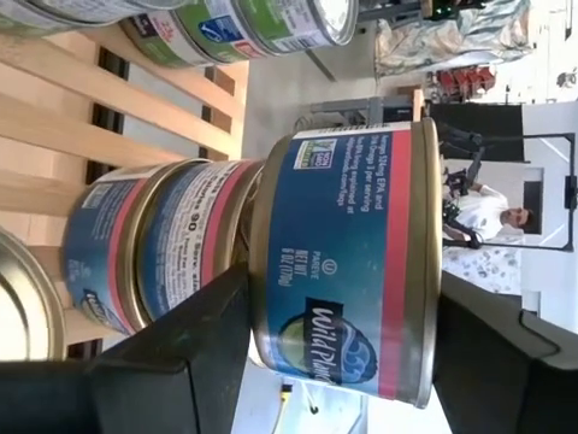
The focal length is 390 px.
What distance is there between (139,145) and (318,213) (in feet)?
0.461

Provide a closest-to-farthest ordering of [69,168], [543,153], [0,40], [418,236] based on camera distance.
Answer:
[418,236], [0,40], [69,168], [543,153]

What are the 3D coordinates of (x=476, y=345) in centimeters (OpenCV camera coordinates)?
(3.4, 2.4, 7.2)

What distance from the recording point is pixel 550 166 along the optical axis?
322.2 cm

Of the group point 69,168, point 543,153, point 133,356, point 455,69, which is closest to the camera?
point 133,356

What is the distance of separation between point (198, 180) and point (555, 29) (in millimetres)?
4534

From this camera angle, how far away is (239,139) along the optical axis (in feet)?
0.928

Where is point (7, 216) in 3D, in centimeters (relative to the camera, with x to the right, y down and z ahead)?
(-10.7, 0.0, 14.8)

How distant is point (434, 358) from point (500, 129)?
148.21 inches

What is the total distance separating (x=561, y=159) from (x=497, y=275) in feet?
3.702

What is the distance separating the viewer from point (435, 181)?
0.291 ft

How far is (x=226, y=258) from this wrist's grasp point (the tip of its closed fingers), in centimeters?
3.2

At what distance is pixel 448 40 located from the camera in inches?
145.37

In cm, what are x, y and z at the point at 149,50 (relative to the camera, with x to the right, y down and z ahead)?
(-7.0, -8.4, 19.6)

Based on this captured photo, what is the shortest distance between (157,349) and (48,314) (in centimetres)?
7.8

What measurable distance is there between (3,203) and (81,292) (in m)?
0.045

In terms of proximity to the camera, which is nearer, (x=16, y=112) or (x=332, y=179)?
(x=332, y=179)

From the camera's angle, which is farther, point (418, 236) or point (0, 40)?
point (0, 40)

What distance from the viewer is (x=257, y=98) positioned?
2256mm

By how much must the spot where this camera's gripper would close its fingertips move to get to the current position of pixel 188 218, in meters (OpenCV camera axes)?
(-0.044, -0.017, 0.024)

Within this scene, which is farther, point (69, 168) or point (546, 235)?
point (546, 235)

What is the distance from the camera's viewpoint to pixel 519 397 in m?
0.061

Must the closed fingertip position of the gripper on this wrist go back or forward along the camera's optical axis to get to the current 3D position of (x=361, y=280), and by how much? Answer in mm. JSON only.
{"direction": "back", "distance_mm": 21}

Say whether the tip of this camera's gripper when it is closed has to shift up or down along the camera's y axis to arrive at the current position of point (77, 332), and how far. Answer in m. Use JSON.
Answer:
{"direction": "down", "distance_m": 0.033}

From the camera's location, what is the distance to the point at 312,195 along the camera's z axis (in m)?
0.095

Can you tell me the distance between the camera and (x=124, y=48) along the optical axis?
0.190 meters

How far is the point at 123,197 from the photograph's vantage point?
0.156m
